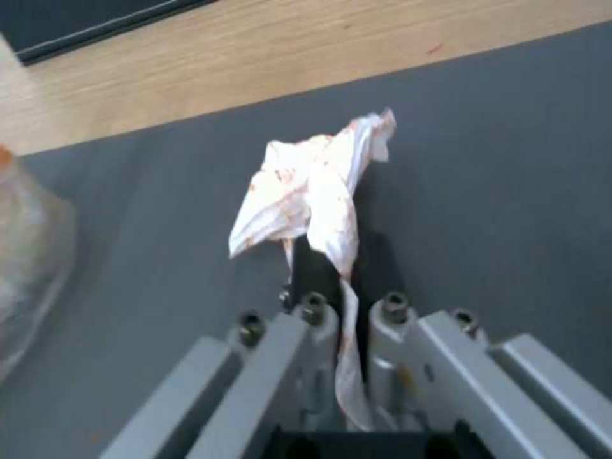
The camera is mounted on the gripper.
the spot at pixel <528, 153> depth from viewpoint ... 5.1 inches
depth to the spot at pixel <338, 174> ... 4.7 inches
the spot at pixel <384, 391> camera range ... 3.7 inches
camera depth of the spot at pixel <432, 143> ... 5.6 inches
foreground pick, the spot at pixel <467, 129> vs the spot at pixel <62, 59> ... The spot at pixel <467, 129>
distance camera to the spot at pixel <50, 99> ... 9.0 inches
